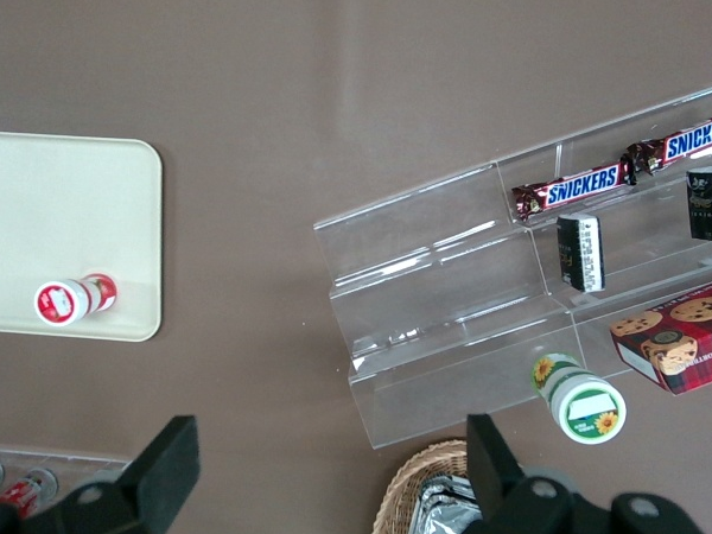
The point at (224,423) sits 25 inches from the camera.
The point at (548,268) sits 23 inches from the camera.
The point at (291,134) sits 23 inches from the camera.
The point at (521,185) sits 22 inches from the camera.
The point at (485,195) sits 22 inches from the camera.
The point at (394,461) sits 25 inches from the camera.
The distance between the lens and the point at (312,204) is 23 inches.
